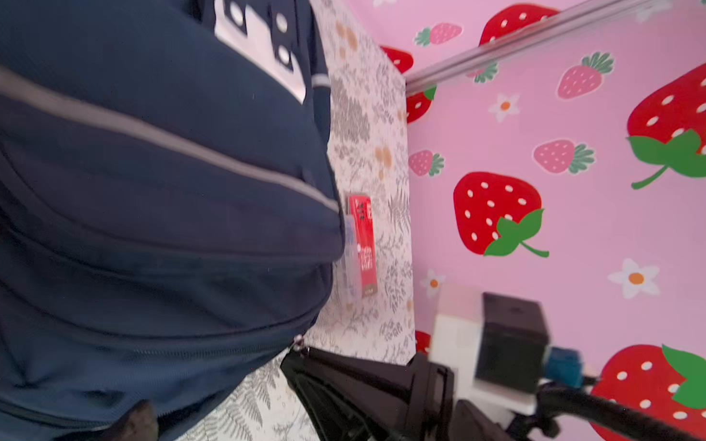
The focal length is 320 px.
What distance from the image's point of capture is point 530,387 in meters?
0.139

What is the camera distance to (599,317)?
2.090ft

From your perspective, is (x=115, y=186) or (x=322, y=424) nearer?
(x=115, y=186)

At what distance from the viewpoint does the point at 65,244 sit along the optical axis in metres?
0.121

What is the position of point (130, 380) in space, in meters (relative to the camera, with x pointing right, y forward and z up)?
(-0.111, 0.144, -0.075)

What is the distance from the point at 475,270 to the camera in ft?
2.470

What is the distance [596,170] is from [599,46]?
0.760 feet

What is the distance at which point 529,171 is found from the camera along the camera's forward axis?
0.734 m

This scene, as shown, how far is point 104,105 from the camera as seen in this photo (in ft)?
0.475

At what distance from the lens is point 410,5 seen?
673 mm

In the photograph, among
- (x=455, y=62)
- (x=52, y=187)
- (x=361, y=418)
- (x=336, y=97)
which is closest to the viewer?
(x=52, y=187)

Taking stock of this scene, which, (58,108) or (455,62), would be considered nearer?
(58,108)

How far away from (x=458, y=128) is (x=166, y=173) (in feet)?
2.526

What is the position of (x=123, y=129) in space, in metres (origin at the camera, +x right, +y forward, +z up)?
(-0.117, 0.150, 0.044)

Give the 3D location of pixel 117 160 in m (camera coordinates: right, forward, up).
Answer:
(-0.115, 0.143, 0.028)

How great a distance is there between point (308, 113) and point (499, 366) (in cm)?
24.7

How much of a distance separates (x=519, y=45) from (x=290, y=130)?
0.704 meters

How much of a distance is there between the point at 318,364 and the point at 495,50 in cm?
80.7

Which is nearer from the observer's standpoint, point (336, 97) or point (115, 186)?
point (115, 186)

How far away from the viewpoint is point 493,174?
0.769m

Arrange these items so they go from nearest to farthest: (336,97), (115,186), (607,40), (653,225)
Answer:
(115,186) < (336,97) < (653,225) < (607,40)

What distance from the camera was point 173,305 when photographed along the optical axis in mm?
157

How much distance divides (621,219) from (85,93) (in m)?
0.785
